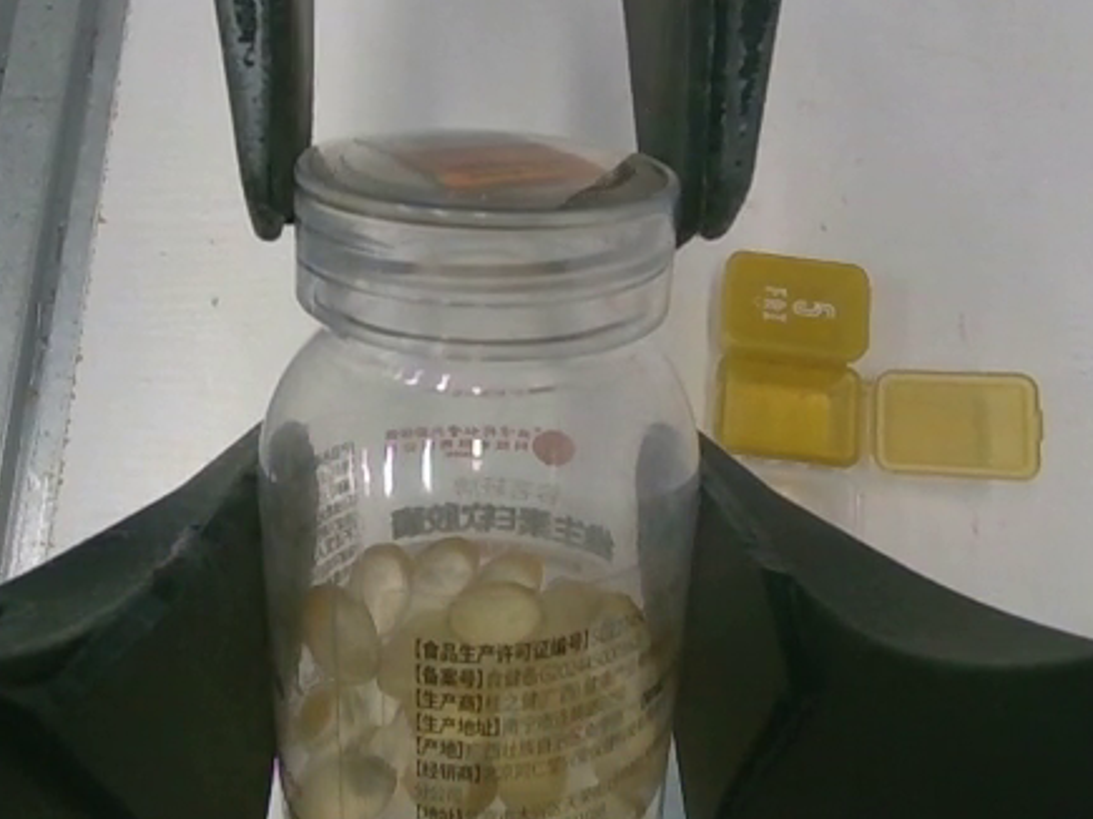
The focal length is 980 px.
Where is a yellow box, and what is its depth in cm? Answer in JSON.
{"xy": [946, 425], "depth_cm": 26.0}
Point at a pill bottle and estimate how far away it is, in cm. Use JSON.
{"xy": [481, 440], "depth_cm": 9.3}
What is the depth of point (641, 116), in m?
0.120
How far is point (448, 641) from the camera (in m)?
0.096
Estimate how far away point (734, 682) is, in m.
0.097
